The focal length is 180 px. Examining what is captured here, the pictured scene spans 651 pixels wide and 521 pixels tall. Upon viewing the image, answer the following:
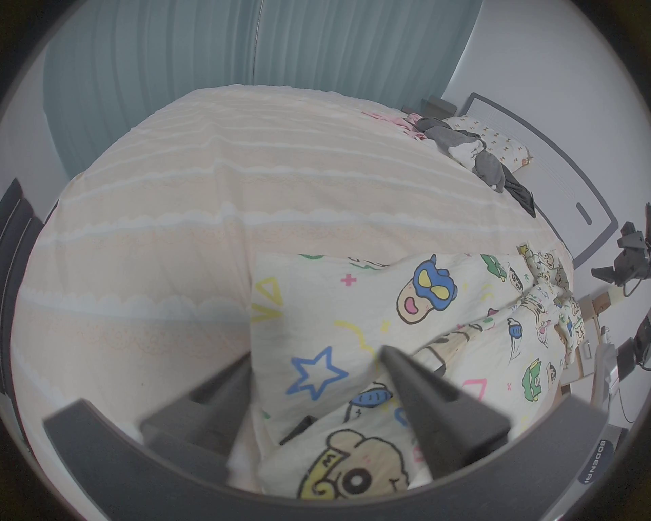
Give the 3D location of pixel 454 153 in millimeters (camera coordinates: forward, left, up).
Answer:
(381, -371, 308)

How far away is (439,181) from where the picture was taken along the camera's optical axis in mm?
267

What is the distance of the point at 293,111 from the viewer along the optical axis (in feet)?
1.121

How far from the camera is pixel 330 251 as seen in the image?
0.127 meters

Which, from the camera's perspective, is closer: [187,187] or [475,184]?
[187,187]

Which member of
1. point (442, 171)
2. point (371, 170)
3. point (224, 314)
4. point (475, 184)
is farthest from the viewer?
point (475, 184)

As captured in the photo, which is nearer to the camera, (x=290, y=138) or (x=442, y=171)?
(x=290, y=138)

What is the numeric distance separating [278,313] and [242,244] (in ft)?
0.198

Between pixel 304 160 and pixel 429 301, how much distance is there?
0.200 meters

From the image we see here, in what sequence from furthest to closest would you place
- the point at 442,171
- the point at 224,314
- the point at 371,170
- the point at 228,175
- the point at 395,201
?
the point at 442,171 → the point at 371,170 → the point at 395,201 → the point at 228,175 → the point at 224,314

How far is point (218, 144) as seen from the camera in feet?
0.628

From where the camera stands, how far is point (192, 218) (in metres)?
0.118

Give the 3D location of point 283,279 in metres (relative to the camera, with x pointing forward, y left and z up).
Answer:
(0.089, 0.021, -0.010)

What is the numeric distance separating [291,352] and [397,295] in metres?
0.065

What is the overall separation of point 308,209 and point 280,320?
0.099m

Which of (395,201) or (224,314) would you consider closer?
(224,314)

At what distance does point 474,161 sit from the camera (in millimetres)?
403

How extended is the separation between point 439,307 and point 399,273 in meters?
0.035

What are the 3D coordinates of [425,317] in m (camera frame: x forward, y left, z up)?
(0.095, -0.061, -0.034)

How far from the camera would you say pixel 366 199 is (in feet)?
0.572

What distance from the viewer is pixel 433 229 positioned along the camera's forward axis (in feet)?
0.571

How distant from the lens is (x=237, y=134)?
22.0 centimetres

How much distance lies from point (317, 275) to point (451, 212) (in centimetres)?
23.1
